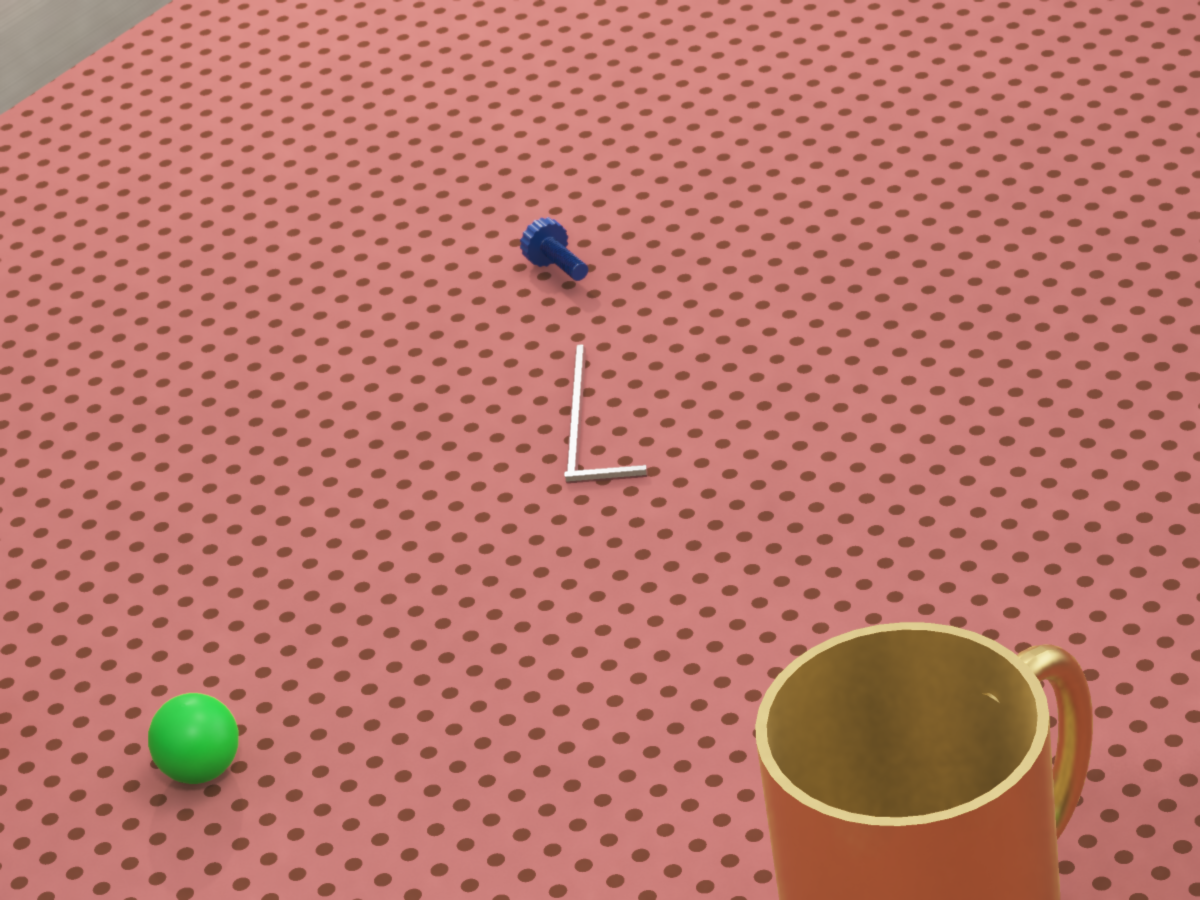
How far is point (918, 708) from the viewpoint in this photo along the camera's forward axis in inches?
33.84

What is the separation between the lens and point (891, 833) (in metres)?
0.785

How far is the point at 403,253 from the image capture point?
122.8 centimetres

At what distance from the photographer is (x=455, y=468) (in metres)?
1.112

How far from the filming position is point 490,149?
128.1 cm

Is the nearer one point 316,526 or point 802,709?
point 802,709

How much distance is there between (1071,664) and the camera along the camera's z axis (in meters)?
0.859

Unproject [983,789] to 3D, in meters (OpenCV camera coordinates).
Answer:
(0.110, 0.097, 0.870)

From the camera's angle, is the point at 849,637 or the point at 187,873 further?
the point at 187,873

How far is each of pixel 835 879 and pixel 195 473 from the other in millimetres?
404

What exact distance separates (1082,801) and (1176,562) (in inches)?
4.56

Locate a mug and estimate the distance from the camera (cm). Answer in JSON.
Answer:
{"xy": [919, 756], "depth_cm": 87.1}

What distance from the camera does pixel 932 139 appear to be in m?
1.240

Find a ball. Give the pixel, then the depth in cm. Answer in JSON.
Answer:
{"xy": [193, 738], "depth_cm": 97.9}

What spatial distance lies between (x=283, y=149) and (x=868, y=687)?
0.534m

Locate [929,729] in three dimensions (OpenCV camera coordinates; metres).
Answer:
(0.094, 0.080, 0.864)

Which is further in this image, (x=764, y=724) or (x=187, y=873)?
(x=187, y=873)

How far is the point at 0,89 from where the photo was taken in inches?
56.44

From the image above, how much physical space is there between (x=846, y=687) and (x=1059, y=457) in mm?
246
